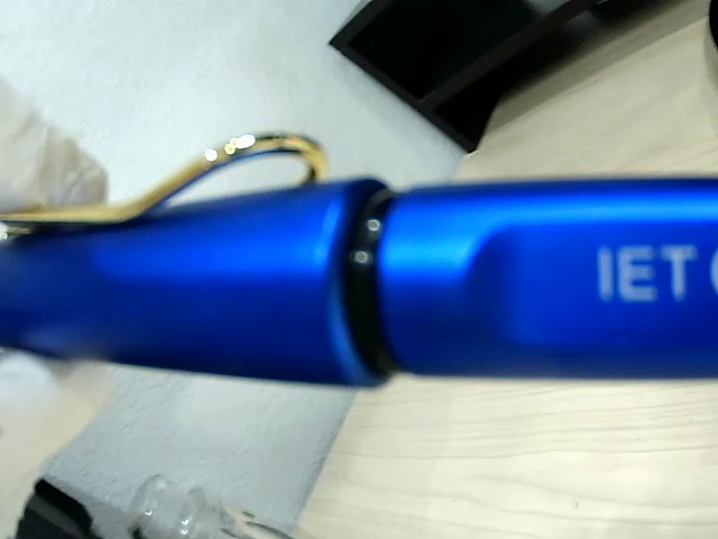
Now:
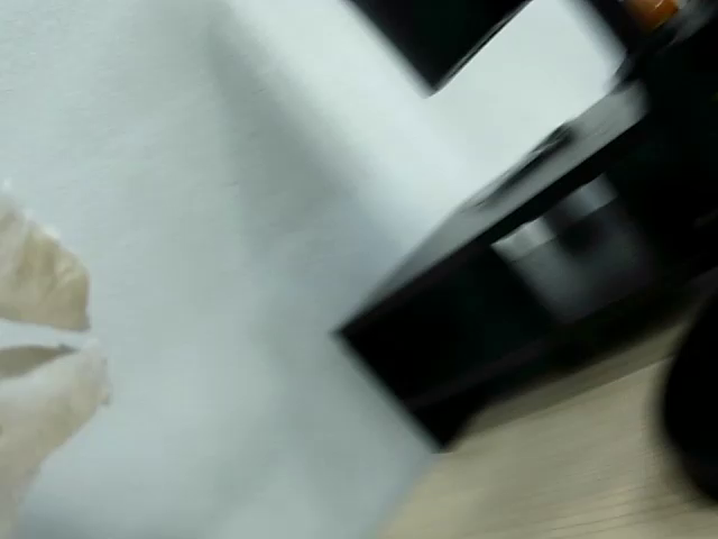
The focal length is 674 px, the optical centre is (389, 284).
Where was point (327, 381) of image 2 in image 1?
[333, 91]
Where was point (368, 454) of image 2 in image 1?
[391, 163]
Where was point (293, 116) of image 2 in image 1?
out of view
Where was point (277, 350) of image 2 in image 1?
[275, 68]
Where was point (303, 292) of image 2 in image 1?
[292, 8]
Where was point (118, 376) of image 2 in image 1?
[104, 132]
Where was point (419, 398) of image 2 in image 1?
[436, 94]
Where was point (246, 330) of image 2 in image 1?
[238, 54]
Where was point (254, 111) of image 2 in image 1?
out of view
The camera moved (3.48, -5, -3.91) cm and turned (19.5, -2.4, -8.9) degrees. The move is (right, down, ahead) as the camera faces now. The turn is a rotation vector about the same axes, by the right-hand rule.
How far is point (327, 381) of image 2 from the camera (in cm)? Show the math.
Match in image 1: (333, 91)
Lens distortion: too large to triangulate
Depth by eye ≈ 47.0 cm
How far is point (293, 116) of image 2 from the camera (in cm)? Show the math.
Match in image 1: out of view, so can't triangulate
Depth by eye ≈ 54.2 cm
